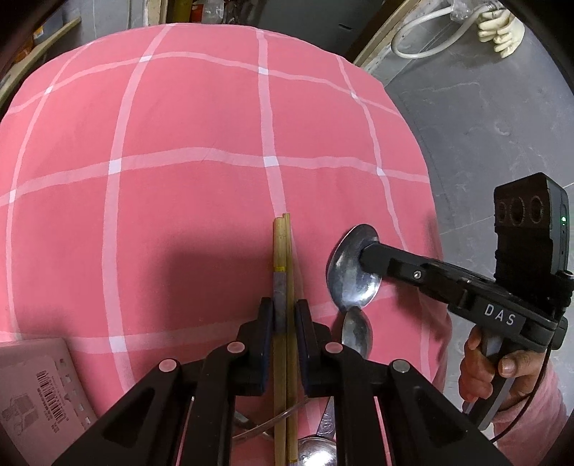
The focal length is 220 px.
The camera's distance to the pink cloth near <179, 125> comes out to 11.1 centimeters.
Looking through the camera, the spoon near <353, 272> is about 13.3 centimeters away.
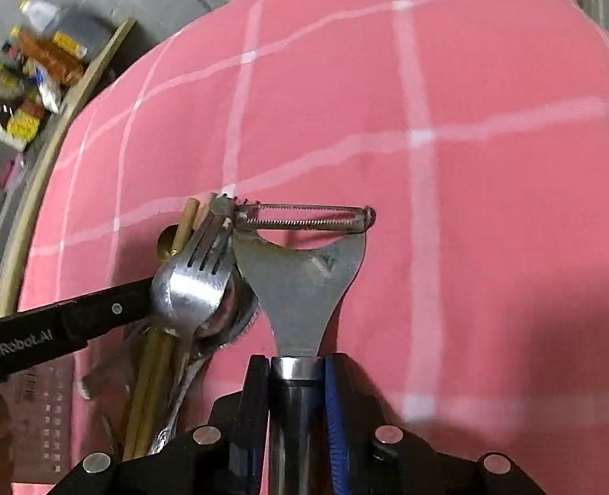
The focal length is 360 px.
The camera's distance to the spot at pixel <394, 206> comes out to 12.4 centimeters.
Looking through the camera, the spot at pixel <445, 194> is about 11.5 centimeters away.
